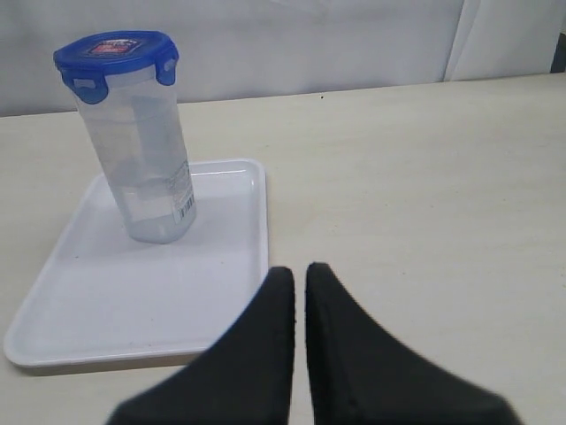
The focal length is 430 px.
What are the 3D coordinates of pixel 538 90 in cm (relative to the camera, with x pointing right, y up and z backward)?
(39.3, 15.9, -67.6)

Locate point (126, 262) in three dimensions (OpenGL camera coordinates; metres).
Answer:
(-0.142, -0.062, -0.401)

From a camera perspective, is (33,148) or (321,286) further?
(33,148)

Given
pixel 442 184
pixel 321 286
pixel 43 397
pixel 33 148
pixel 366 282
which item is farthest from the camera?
pixel 33 148

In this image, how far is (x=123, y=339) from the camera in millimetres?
332

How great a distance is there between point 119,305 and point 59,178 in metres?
0.240

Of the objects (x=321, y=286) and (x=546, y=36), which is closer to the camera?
(x=321, y=286)

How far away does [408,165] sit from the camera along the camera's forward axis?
51.6cm

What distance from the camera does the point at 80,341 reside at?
1.091 feet

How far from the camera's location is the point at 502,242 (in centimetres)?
39.8

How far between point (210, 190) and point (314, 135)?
178 millimetres

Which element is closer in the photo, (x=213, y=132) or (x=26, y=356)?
(x=26, y=356)

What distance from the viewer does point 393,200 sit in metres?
0.458

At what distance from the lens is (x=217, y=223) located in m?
0.443

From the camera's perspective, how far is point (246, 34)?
650mm

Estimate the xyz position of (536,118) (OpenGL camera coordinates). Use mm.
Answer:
(346, 104, -599)

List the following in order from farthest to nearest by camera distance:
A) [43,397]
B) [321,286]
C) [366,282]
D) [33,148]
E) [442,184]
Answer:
1. [33,148]
2. [442,184]
3. [366,282]
4. [43,397]
5. [321,286]

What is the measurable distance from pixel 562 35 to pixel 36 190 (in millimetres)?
796

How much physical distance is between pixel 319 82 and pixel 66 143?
38.8cm

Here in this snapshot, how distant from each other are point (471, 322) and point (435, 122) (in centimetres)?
34.4

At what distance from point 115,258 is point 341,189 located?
0.790ft

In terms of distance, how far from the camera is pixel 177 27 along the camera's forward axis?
2.095 ft

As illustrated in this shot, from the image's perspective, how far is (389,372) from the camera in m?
0.065
